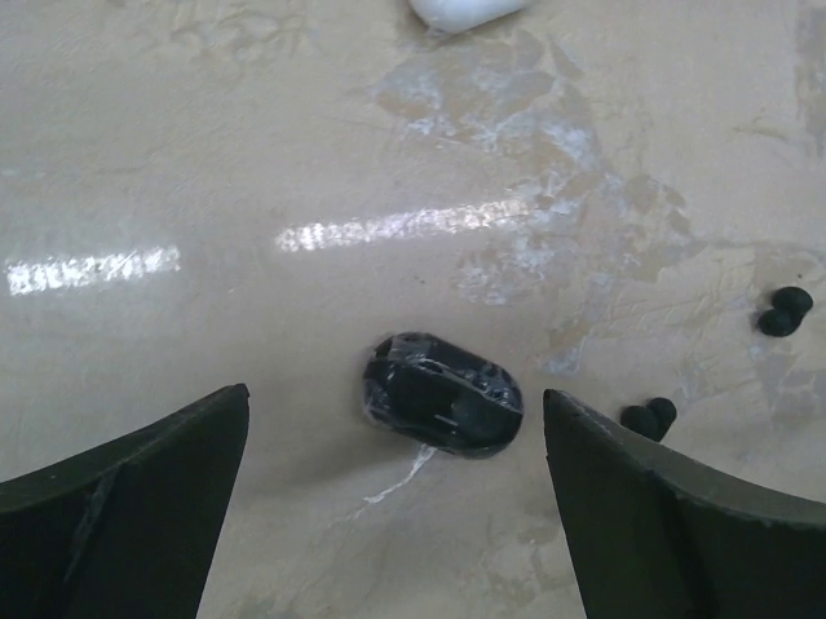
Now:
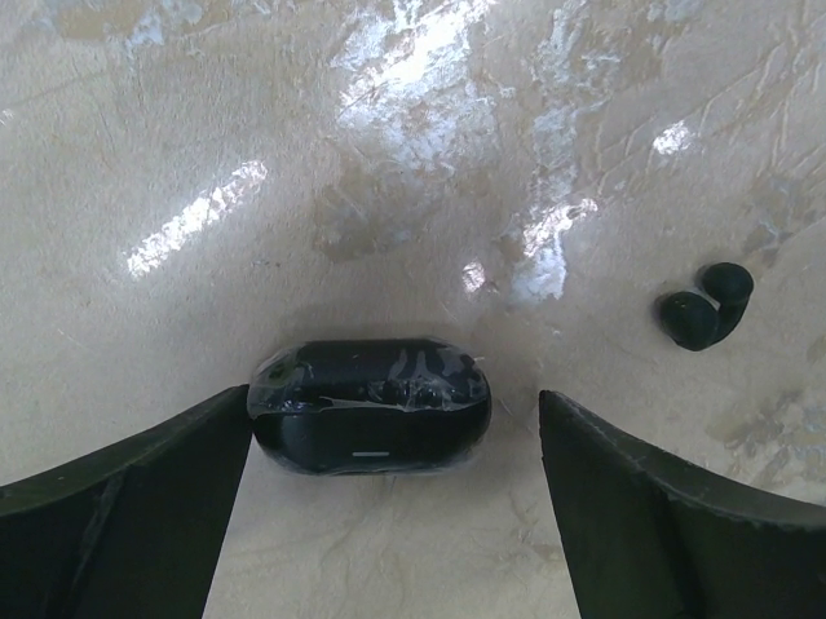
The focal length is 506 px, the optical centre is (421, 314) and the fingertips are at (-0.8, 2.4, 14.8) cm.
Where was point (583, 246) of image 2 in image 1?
[593, 355]
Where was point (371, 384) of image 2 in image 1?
[468, 371]
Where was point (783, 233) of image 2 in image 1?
[690, 398]
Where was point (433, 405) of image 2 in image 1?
[499, 400]
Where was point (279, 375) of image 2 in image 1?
[413, 340]
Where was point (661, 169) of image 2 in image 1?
[643, 331]
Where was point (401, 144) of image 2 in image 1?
[522, 250]
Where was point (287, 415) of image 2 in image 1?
[409, 367]
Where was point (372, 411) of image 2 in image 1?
[462, 388]
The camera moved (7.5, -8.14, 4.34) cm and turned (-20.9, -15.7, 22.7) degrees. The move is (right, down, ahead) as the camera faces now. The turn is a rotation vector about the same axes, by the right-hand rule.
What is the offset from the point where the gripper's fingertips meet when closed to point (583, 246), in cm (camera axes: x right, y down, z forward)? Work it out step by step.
Match in image 1: (593, 355)
Lens distortion: small
Corrected for the turn = (593, 355) rotated by (20.9, 15.7, -22.7) degrees = (747, 42)
Shift in y = 42 − 246 = -204 px
Pixels from centre = 42 − 314 = -272 px
Depth = (focal length × move down − pixels from centre × move ahead) / shift = (506 × (-8.14) − (-272) × 4.34) / (-204) = (-4118.84 − (-1180.48)) / (-204) = -2938.36 / (-204) = 14.4 cm
Right of the camera = (x − centre x) × depth / focal length = (583 − 421) × 14.4 / 506 = 4.6 cm
Down from the camera = (y − centre y) × depth / focal length = (246 − 314) × 14.4 / 506 = -1.9 cm
Offset = (right, down, depth) − fingertips = (4.6, -1.9, 14.4) − (-0.8, 2.4, 14.8) = (5.4, -4.3, -0.4) cm
Between the fingers? no
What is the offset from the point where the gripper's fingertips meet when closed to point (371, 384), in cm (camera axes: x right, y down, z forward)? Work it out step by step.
Match in image 1: (468, 371)
Lens distortion: small
Corrected for the turn = (468, 371) rotated by (20.9, 15.7, -22.7) degrees = (599, 129)
Shift in y = 129 − 384 = -255 px
Pixels from centre = 129 − 314 = -185 px
Depth = (focal length × move down − pixels from centre × move ahead) / shift = (506 × (-8.14) − (-185) × 4.34) / (-255) = (-4118.84 − (-802.9)) / (-255) = -3315.94 / (-255) = 13.0 cm
Right of the camera = (x − centre x) × depth / focal length = (371 − 421) × 13.0 / 506 = -1.3 cm
Down from the camera = (y − centre y) × depth / focal length = (384 − 314) × 13.0 / 506 = 1.8 cm
Offset = (right, down, depth) − fingertips = (-1.3, 1.8, 13.0) − (-0.8, 2.4, 14.8) = (-0.5, -0.6, -1.8) cm
Between the fingers? maybe
